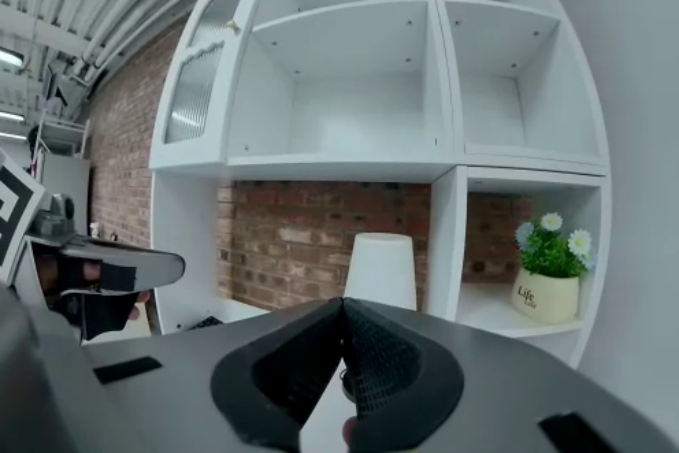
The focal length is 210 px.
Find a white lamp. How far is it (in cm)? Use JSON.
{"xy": [381, 266], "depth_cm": 35.1}
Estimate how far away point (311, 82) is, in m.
0.593
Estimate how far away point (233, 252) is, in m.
0.732
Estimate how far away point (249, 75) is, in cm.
40.6
